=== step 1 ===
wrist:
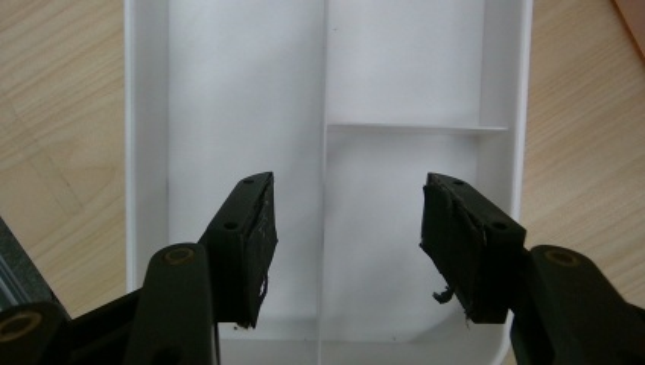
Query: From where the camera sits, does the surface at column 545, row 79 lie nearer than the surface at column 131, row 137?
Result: No
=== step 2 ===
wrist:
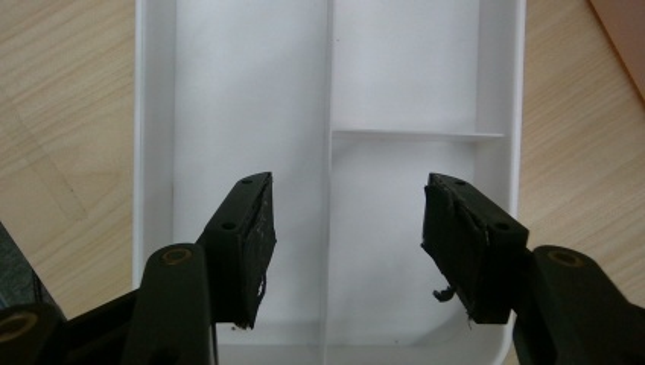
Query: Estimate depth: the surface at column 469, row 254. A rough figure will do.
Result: 0.08m
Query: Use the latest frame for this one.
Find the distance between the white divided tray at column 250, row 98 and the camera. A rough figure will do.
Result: 0.16m
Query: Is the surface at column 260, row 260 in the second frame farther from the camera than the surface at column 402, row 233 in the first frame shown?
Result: No
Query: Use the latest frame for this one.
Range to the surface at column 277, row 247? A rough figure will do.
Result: 0.16m
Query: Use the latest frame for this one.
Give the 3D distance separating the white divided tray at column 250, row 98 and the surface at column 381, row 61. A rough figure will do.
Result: 0.07m
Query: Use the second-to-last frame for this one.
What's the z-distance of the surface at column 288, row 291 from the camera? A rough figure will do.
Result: 0.16m
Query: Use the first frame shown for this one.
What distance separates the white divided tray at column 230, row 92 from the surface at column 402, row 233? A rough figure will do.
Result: 0.11m
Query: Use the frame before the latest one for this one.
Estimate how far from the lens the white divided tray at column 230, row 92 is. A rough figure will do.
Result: 0.16m
